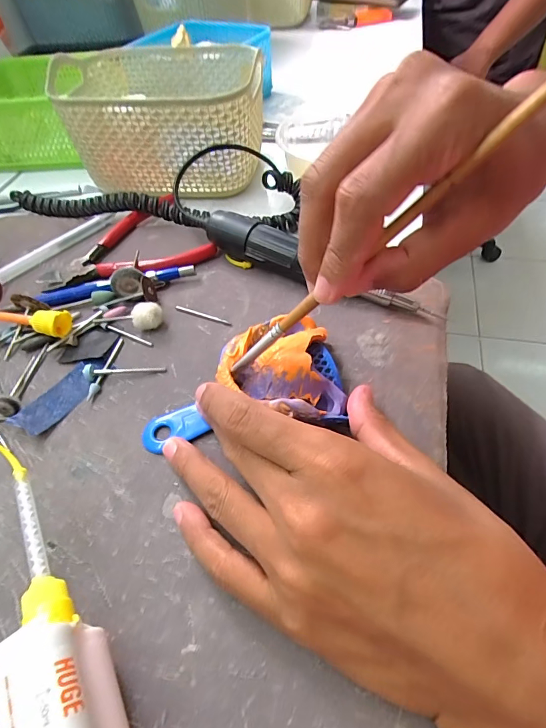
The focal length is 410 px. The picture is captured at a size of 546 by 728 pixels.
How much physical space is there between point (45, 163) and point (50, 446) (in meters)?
0.327

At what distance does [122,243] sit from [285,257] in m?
0.143

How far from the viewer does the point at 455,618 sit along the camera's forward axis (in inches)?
4.92

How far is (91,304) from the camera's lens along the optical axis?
28.1cm

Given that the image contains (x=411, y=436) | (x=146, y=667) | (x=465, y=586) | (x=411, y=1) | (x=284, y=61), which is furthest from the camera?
(x=411, y=1)

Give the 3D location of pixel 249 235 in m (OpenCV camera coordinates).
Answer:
(-0.016, -0.089, 0.283)

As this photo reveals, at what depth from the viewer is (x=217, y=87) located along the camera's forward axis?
1.260ft

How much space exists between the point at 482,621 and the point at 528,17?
3.597 feet

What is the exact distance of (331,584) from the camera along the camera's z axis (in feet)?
0.444

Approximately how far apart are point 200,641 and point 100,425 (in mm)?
118

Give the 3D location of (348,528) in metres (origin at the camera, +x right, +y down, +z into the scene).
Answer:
(0.025, 0.055, 0.135)

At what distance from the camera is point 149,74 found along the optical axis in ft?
1.243

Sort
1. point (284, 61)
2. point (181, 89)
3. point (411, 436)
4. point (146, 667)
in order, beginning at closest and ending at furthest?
point (146, 667), point (411, 436), point (181, 89), point (284, 61)

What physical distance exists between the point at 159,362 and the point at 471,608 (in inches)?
7.69

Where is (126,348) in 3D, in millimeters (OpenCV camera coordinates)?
(-93, -10, 258)

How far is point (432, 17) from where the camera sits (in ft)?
2.990

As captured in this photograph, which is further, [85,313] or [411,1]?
[411,1]

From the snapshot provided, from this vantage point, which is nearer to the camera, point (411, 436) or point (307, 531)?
point (307, 531)

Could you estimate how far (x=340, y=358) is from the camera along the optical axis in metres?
0.244

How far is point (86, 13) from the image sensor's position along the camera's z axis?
0.570 meters

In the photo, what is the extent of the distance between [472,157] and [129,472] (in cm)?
20.2

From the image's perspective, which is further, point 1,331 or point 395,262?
point 1,331

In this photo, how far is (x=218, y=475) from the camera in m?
0.177
